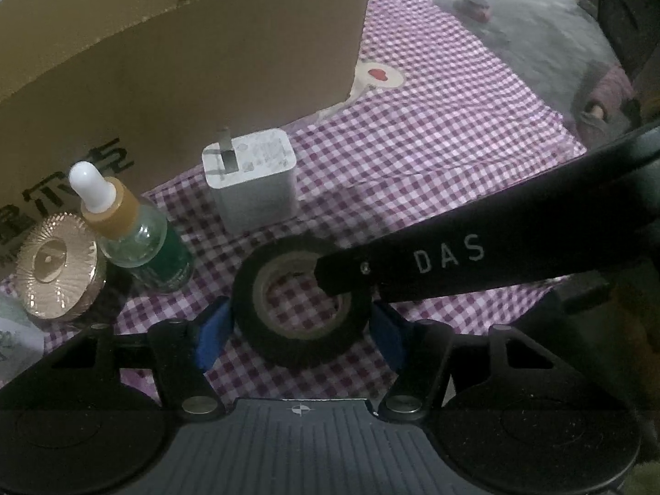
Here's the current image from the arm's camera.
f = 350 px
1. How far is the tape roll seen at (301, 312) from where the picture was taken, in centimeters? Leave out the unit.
15.9
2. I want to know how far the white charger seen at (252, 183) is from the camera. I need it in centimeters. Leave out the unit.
14.7
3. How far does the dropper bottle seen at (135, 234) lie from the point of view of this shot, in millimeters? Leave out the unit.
120
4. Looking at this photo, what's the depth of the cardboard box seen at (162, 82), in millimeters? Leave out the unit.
139
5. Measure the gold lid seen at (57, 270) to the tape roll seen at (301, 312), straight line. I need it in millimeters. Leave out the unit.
119
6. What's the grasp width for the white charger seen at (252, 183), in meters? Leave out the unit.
0.039
